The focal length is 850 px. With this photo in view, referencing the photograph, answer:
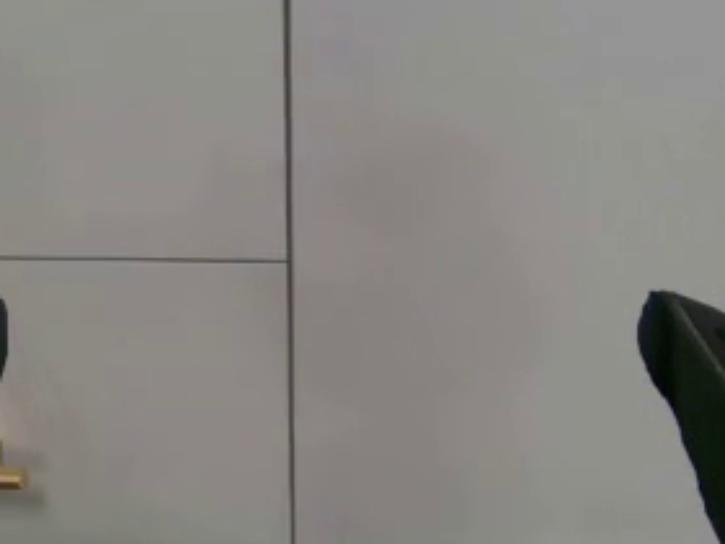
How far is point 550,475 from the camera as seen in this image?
0.434 m

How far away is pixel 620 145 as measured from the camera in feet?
1.055

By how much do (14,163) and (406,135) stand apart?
0.147m

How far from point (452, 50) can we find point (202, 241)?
119 mm

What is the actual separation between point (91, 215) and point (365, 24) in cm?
12.7

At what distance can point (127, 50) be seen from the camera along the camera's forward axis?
28.3 cm

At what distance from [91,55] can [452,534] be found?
1.034 ft

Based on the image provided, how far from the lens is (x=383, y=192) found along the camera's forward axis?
32.5cm

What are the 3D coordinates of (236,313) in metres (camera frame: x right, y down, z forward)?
(-0.055, 0.018, 0.354)

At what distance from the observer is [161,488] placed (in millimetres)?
420

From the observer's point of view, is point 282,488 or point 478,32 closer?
point 478,32

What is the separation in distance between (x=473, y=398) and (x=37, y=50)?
24.0cm

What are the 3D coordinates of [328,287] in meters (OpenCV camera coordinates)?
(-0.016, 0.007, 0.350)

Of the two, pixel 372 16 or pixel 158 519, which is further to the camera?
pixel 158 519

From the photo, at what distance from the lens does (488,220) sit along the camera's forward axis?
33.7cm

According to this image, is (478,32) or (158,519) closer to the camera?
(478,32)

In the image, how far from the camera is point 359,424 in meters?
0.400

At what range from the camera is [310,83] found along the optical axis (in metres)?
0.297

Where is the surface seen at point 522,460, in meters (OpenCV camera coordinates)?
(0.078, 0.095, 0.426)

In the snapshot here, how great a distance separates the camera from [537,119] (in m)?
0.313
